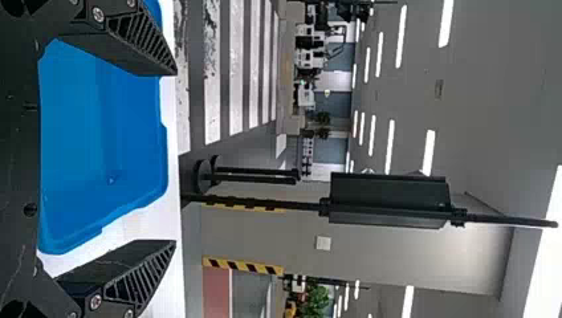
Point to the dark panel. (391, 200)
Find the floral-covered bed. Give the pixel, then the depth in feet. No floral-covered bed visible.
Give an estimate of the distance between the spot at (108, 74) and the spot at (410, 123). Approximately 18.1ft.
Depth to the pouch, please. Not in frame.
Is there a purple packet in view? No.
